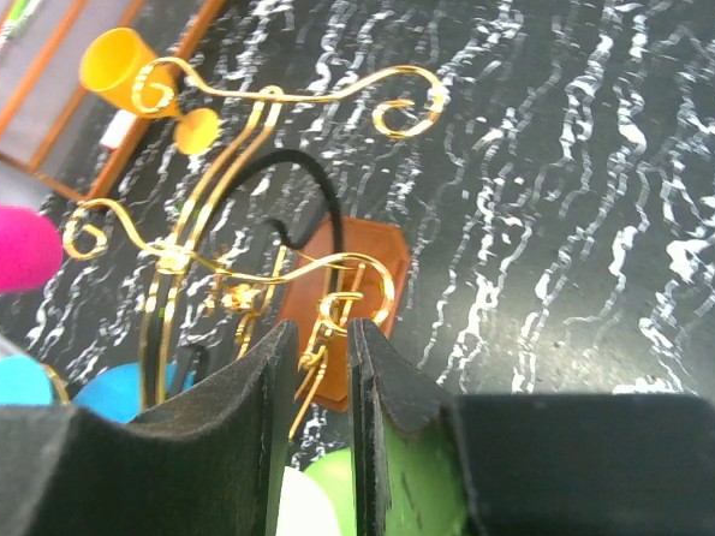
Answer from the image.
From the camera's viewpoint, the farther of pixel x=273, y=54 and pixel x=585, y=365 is pixel x=273, y=54.
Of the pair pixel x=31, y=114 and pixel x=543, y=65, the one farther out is pixel x=31, y=114.
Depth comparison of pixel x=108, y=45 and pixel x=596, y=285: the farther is pixel x=108, y=45.
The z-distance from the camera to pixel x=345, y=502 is 305 millimetres.
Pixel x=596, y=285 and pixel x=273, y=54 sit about 529 millimetres from each other.
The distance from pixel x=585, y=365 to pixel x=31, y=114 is 834 millimetres.
